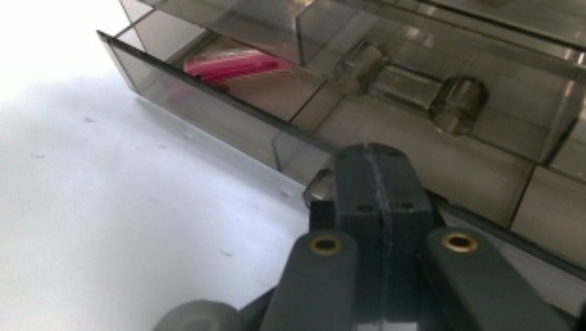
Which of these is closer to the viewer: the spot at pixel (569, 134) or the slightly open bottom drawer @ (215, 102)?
spot at pixel (569, 134)
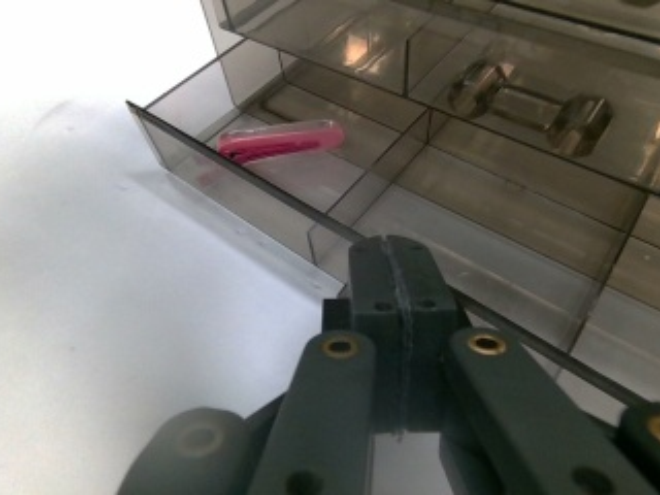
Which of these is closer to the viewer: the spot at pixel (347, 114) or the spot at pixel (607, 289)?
spot at pixel (607, 289)
